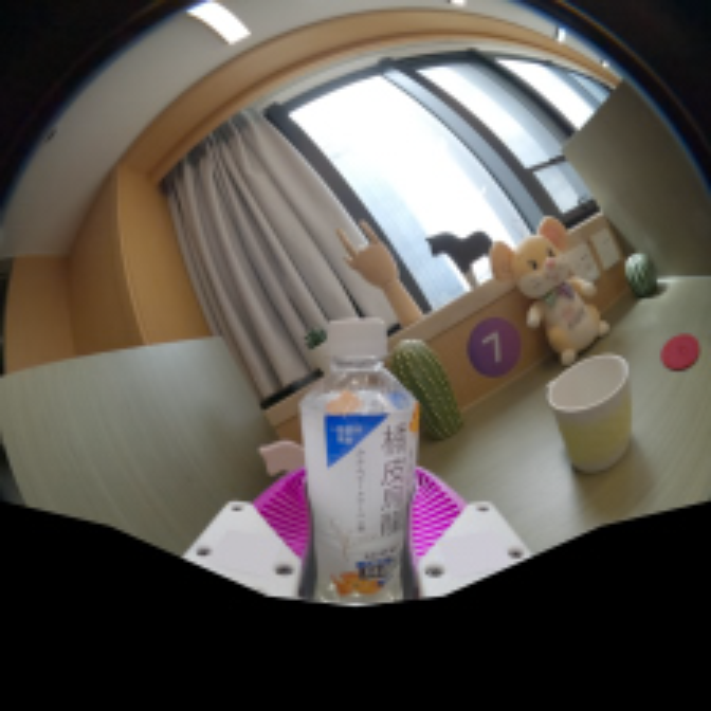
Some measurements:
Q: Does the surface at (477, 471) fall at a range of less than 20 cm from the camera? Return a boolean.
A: False
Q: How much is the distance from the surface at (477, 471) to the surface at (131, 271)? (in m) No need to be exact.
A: approx 1.09 m
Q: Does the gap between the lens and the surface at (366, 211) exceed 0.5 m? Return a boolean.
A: True
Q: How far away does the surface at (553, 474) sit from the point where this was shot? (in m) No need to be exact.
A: It's about 0.22 m away.
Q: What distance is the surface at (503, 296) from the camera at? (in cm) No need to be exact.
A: Depth: 49 cm.
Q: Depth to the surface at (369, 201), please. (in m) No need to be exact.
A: Its depth is about 1.07 m.
